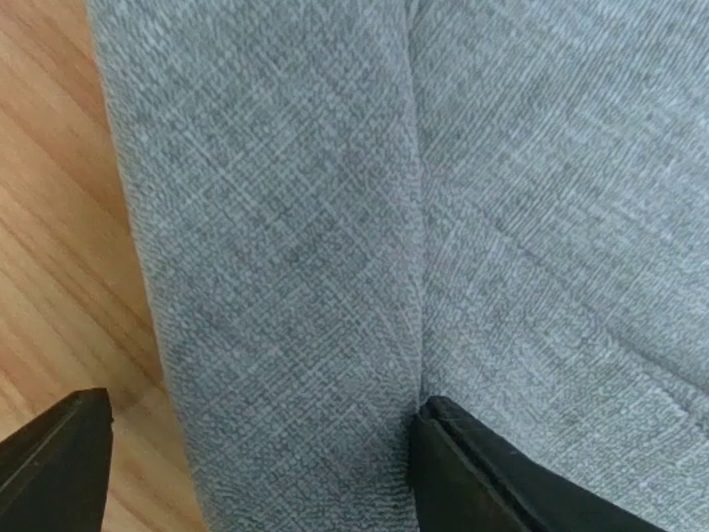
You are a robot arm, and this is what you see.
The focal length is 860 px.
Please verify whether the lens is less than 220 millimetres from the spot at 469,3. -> yes
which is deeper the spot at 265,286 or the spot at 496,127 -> the spot at 496,127
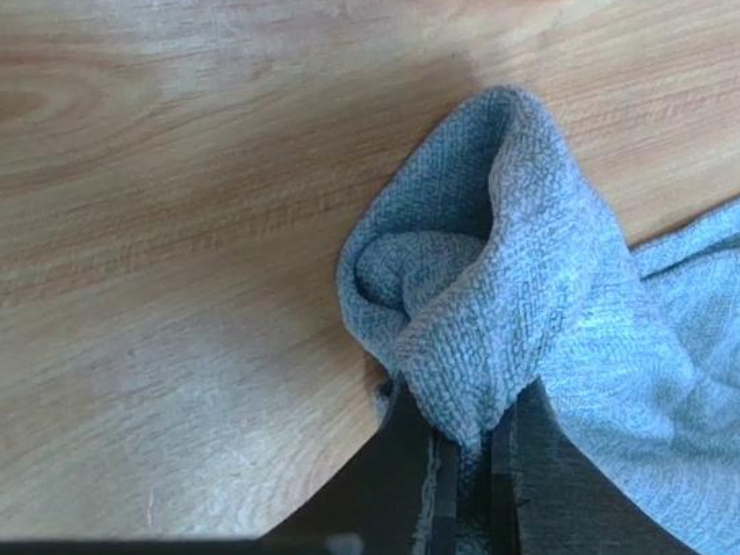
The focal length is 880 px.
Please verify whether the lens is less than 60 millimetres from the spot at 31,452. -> no
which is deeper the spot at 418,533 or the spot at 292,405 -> the spot at 292,405
